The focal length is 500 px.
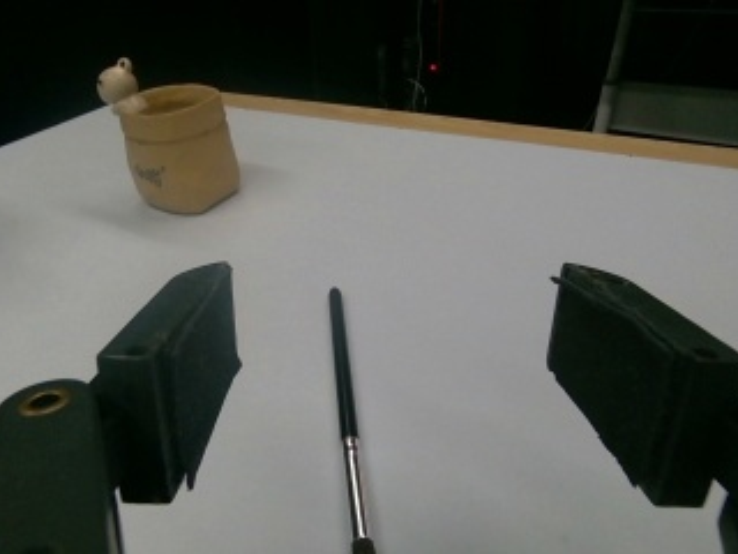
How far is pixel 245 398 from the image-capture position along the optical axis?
22.5cm

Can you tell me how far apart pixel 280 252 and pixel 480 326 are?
0.138m

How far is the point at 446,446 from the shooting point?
19.9 cm

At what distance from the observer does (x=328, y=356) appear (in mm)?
243

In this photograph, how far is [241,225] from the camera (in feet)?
1.162

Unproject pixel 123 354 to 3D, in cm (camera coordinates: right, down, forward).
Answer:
(-3.3, 1.0, 6.6)

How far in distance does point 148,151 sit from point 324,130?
0.194 m

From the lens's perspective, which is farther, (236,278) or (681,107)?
(681,107)

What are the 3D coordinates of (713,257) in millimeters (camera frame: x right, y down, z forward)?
(191, -11, 284)

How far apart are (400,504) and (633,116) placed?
5.485 feet

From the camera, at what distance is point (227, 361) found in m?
0.094

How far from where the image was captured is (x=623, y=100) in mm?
1527

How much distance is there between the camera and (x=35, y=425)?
2.39 inches

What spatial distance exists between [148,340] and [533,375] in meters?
0.188

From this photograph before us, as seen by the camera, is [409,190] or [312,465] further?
[409,190]

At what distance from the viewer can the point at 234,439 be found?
208 millimetres

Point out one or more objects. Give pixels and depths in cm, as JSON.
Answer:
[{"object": "pen", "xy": [344, 400], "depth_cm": 21.3}]

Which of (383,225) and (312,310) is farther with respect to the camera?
(383,225)
